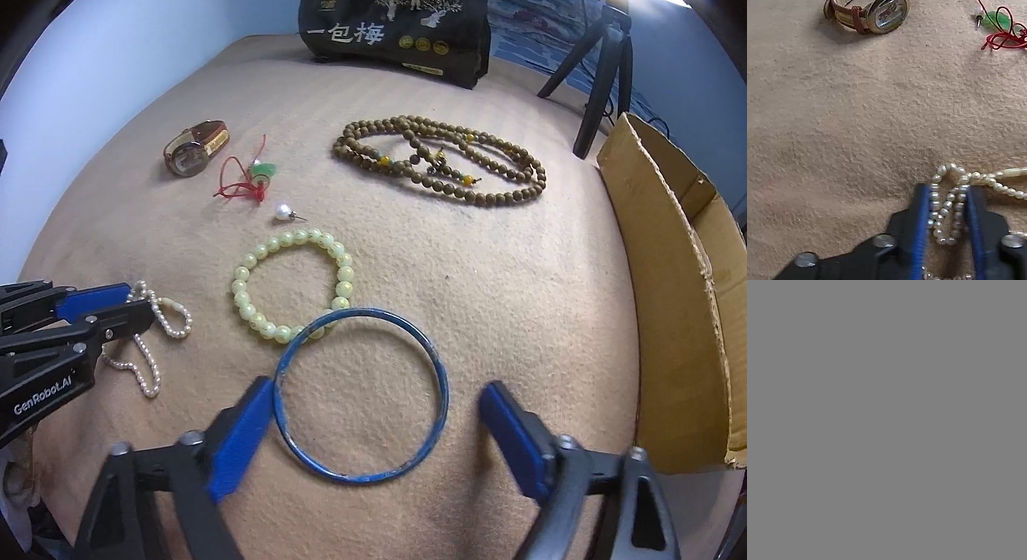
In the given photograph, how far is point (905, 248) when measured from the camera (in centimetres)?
7.8

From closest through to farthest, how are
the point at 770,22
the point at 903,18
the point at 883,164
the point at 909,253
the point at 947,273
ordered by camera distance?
1. the point at 909,253
2. the point at 947,273
3. the point at 883,164
4. the point at 903,18
5. the point at 770,22

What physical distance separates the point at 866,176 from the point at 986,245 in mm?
71

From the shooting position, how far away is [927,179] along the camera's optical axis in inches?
4.86

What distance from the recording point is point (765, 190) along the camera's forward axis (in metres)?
0.138

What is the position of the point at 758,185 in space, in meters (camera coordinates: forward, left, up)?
(0.140, 0.080, -0.027)

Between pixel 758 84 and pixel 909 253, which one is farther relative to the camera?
pixel 758 84

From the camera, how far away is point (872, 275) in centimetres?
6.7

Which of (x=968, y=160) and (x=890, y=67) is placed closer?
(x=968, y=160)

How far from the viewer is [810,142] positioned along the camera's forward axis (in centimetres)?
14.1

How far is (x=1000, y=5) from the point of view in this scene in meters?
0.152

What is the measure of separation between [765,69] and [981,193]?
0.534ft

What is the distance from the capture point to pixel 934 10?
0.519 ft

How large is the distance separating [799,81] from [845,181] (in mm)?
73

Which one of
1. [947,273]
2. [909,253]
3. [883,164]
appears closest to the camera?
[909,253]

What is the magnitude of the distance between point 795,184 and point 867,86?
2.73 inches

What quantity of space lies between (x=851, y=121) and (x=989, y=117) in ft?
0.247

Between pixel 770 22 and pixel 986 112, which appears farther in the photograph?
pixel 770 22

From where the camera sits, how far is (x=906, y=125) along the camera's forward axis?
13.4 cm

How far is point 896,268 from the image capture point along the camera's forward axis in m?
0.073

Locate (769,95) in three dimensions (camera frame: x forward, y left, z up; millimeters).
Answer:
(158, 81, 28)

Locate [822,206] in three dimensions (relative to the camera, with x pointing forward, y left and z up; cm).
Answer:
(12.9, 3.5, -3.5)

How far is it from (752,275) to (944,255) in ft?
0.383
